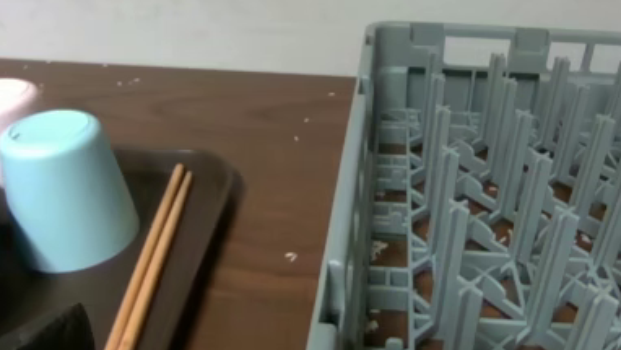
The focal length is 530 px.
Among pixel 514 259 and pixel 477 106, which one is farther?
pixel 477 106

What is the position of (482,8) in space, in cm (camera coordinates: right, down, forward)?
(18.2, -17.6, 53.7)

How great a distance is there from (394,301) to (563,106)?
0.265m

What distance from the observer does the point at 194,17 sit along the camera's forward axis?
0.598 meters

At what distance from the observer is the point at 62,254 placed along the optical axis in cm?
34.3

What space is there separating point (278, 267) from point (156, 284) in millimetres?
74

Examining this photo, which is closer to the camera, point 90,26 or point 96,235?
point 96,235

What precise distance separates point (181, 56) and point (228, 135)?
18.1cm

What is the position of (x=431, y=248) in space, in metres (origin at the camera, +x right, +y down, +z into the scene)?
(0.079, 0.047, 0.336)

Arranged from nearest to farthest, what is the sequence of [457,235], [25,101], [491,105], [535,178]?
[457,235], [535,178], [25,101], [491,105]

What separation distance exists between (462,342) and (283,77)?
0.440 meters

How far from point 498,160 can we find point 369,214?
13.5 centimetres

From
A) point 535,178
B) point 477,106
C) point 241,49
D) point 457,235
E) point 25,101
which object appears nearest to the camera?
point 457,235

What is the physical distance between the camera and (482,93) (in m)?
0.481

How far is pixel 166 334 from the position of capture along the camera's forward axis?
0.300 metres

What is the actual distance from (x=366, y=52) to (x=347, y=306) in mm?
243

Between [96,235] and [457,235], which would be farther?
[96,235]

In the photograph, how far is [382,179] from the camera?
1.323 feet

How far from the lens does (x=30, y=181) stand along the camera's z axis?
31.8 centimetres

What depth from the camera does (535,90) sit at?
1.501ft

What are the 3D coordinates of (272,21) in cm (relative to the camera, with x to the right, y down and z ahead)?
(-4.1, -17.0, 58.6)

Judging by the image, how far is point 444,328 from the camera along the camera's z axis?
284 mm

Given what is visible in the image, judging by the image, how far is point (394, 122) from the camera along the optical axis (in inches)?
18.99
